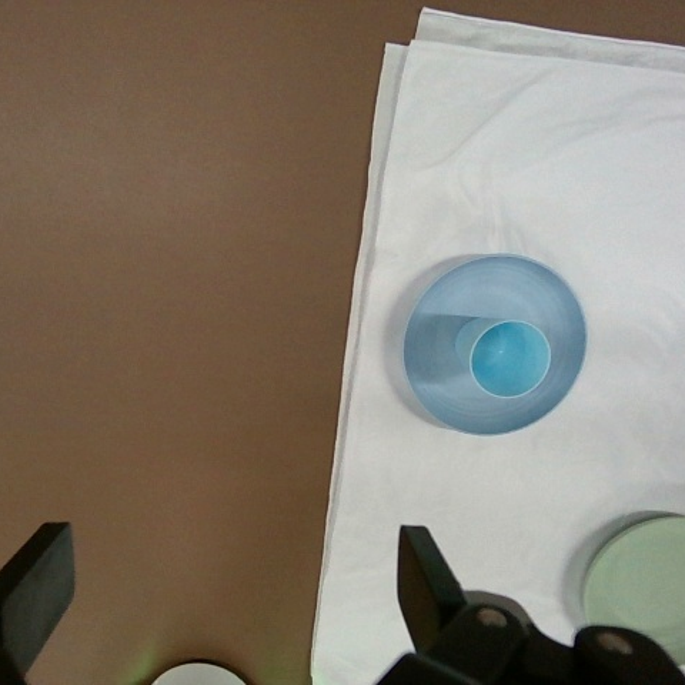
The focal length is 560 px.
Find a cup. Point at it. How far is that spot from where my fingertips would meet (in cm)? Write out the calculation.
Where the fingertips would meet: pixel (235, 557), depth ≈ 16.4 cm
Cup: pixel (504, 353), depth ≈ 56.7 cm
Forward = object depth - fingertip depth = 56.7 - 16.4 = 40.3 cm
Right of the fingertips ≈ 25.1 cm
Down from the fingertips ≈ -5.8 cm
Distance = √(forward² + right² + down²) = √(40.3² + 25.1² + (-5.8)²) = 47.8 cm
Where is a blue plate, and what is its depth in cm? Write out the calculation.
Pixel: (495, 286)
Edge pixels: (411, 386), (577, 303)
Span in pixels = √((577 - 411)² + (386 - 303)²) = 186 px
True span ≈ 20.0 cm
Distance from the camera = focal length × true span / span in pixels = 560 × 20.0 / 186 = 60.2 cm
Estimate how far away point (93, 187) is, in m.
0.586
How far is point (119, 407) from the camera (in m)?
0.630
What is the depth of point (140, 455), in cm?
64.0
